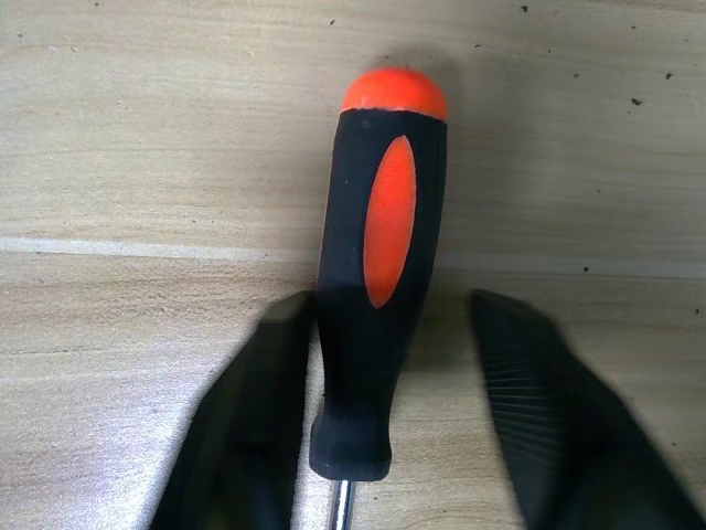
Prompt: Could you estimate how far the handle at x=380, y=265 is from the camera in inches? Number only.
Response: 3.6

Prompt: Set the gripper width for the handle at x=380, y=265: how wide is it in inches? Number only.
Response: 1.0

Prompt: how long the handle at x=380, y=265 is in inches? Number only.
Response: 3.5

